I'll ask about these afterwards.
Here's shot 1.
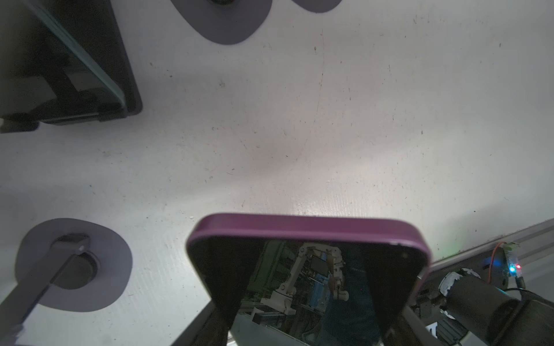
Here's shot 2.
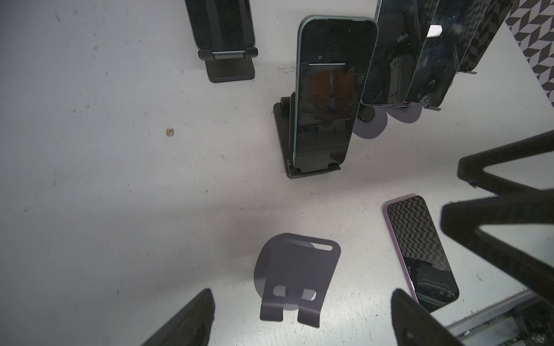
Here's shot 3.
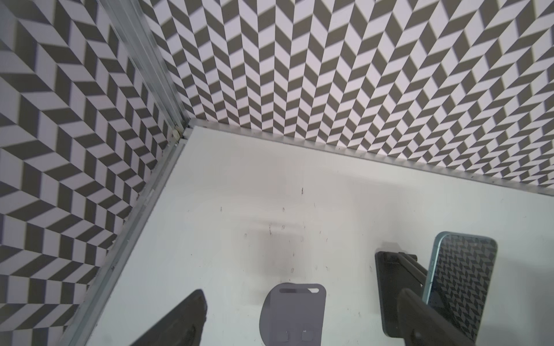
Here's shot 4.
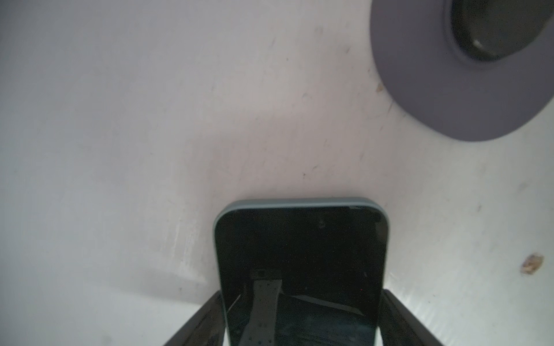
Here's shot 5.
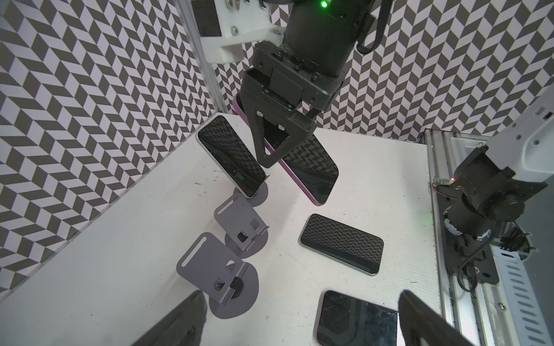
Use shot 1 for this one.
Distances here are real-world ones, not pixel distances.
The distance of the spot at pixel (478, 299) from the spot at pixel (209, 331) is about 31.1 cm.
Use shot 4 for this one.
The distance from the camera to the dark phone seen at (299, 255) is 8.1 cm.
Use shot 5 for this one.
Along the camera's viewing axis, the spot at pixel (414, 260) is 33.9 cm out.
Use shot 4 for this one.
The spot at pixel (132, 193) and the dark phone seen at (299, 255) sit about 7.4 cm from each other.
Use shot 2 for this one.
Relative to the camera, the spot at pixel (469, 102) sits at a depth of 39.9 cm.
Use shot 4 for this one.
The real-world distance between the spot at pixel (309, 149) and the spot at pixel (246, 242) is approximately 4.4 cm.
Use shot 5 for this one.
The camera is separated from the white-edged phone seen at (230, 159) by 36.8 cm.
